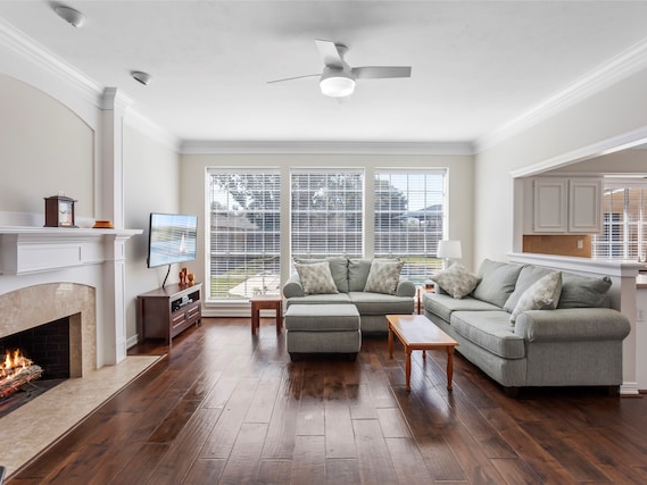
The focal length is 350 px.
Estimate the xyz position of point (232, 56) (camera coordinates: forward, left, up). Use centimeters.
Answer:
(291, 74, 152)

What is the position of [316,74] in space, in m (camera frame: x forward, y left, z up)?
(3.02, 0.06, 1.43)

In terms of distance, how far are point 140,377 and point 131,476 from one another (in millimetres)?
1518

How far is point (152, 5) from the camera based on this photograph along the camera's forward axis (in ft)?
7.44

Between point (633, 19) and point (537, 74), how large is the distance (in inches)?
33.8

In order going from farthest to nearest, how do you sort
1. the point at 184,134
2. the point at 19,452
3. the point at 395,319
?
the point at 184,134 → the point at 395,319 → the point at 19,452

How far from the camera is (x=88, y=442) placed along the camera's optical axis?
7.60 ft

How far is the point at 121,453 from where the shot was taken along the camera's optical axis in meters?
2.19

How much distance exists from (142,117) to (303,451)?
4177mm

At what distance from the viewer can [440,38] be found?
2593 millimetres

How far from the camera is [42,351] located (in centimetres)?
331

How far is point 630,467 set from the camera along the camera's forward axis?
78.4 inches

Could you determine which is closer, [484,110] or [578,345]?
[578,345]

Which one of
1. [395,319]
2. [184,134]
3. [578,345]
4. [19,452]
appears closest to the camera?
[19,452]

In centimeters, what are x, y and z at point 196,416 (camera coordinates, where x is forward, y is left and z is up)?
(262, 93, -128)

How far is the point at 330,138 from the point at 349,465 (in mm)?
4418

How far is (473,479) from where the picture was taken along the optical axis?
1.91m

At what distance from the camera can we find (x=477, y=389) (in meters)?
3.05

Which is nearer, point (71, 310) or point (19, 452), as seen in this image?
point (19, 452)

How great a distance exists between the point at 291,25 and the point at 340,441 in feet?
9.27

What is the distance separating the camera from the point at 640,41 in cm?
256

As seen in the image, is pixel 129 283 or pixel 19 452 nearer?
pixel 19 452

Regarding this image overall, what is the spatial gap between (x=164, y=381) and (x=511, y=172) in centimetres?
463
